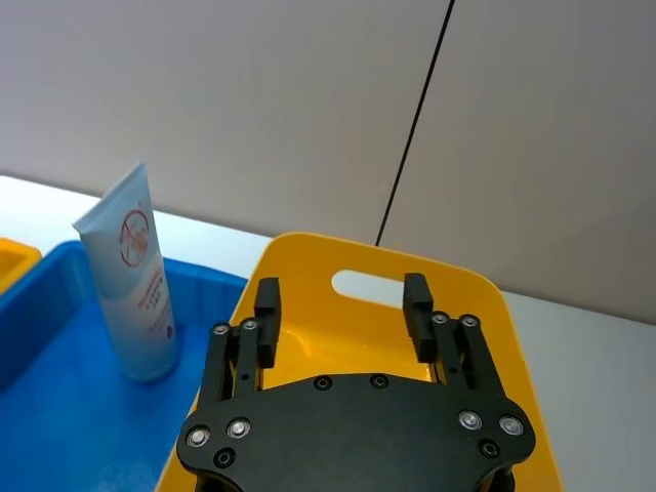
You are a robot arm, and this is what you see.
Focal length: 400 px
Operator: Estimate, in the real 3D scene, the distance from pixel (636, 118) to pixel (570, 445).
A: 282 mm B: 602 mm
Robot: A: 282 mm
Operator: Say whether pixel (90, 370) is located less than 200 mm from the camera that shot this.
A: Yes B: No
Robot: B: No
Operator: distance from pixel (32, 180) to pixel (319, 179)?
A: 149 mm B: 365 mm C: 571 mm D: 233 mm
Robot: B: 365 mm
